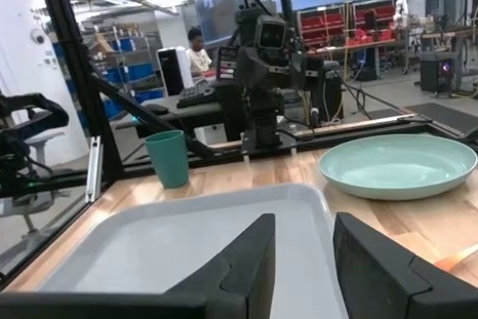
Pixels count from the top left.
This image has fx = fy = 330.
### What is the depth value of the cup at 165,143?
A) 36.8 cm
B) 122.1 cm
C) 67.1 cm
C) 67.1 cm

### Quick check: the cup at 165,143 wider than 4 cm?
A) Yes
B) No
A) Yes

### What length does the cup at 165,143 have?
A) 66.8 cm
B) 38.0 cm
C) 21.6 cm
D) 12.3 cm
D) 12.3 cm

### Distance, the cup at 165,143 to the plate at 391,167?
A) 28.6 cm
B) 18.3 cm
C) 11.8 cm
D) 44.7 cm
D) 44.7 cm

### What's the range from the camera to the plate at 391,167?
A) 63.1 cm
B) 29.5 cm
A) 63.1 cm

